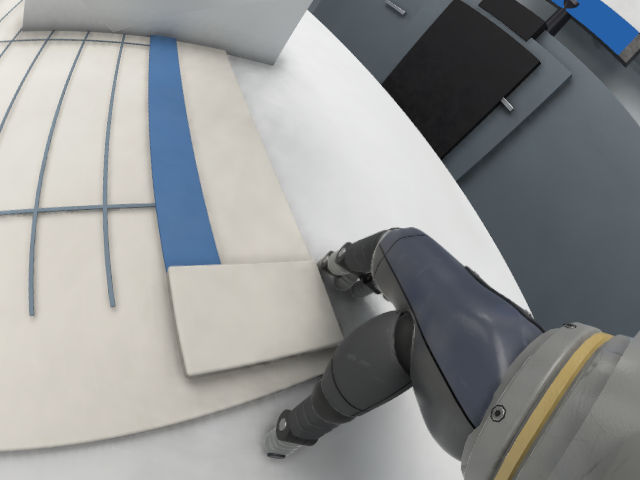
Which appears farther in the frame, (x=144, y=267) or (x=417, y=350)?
(x=144, y=267)

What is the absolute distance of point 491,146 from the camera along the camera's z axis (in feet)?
3.386

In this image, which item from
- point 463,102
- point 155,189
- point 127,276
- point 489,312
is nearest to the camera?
point 489,312

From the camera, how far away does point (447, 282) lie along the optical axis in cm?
9.2

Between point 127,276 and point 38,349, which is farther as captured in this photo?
point 127,276

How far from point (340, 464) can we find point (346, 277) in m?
0.129

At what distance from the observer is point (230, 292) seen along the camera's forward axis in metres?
0.164

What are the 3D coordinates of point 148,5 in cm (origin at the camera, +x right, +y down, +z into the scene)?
(-19.8, -27.1, 24.2)

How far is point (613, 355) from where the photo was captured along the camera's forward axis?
0.040 metres

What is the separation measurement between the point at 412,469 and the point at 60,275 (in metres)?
0.257

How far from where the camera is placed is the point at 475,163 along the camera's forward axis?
1.095 meters

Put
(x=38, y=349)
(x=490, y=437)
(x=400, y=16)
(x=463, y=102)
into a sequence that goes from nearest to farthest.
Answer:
1. (x=490, y=437)
2. (x=38, y=349)
3. (x=463, y=102)
4. (x=400, y=16)

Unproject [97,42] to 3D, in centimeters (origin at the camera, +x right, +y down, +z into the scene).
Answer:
(-24.7, -21.9, 22.6)

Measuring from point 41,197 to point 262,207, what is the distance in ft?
0.525

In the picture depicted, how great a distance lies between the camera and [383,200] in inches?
13.49

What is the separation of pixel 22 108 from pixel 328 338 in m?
0.294

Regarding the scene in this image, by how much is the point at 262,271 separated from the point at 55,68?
0.919 ft

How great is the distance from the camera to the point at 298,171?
0.943ft

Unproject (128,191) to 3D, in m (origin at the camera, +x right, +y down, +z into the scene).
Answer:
(-0.125, -0.032, 0.172)

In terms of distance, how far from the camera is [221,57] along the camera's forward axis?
0.330 metres

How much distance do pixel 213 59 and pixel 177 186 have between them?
0.228 meters

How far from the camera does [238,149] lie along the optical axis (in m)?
0.250

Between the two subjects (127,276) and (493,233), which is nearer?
(127,276)
